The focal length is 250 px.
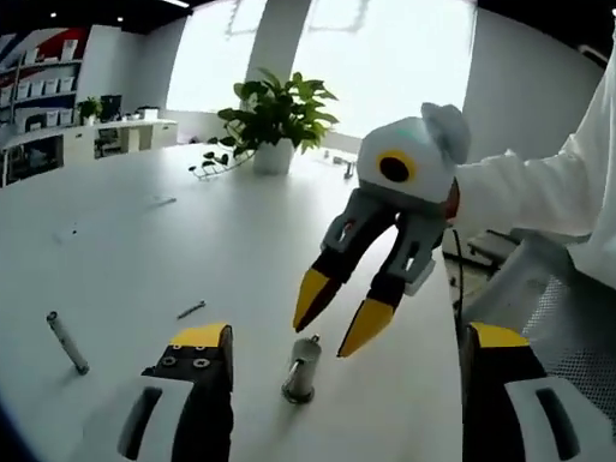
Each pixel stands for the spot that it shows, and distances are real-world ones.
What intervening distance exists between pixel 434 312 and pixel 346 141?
2287 mm

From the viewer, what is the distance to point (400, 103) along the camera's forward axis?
6.762 feet

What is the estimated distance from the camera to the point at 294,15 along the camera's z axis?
2074 millimetres

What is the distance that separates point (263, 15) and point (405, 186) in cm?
332.1

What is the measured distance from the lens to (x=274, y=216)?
1.718 ft

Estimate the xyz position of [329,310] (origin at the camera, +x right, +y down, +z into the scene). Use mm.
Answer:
(24, 95, 293)

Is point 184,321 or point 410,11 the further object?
point 410,11

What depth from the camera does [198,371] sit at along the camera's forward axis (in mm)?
73

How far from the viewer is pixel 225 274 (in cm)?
32.1

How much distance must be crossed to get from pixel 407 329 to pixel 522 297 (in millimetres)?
149

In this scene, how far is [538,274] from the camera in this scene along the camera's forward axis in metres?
0.202

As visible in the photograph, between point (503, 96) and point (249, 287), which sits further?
point (503, 96)

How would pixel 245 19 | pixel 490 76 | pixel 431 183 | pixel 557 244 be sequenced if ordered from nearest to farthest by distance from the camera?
pixel 431 183
pixel 557 244
pixel 490 76
pixel 245 19

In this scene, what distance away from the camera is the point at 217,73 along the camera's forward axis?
2.789 metres

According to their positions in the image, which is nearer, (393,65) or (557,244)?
(557,244)

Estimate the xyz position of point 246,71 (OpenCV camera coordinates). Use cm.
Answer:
(-79.1, -185.2, 251.9)

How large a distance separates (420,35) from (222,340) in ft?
8.992

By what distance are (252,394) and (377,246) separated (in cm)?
36.5

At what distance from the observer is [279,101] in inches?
30.15

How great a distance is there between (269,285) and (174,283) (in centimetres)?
12.3

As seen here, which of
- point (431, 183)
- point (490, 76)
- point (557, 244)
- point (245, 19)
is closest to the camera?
point (431, 183)

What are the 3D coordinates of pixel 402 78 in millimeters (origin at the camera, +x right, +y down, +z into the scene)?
(855, -1444, 1964)

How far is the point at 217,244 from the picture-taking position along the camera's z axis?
1.264ft
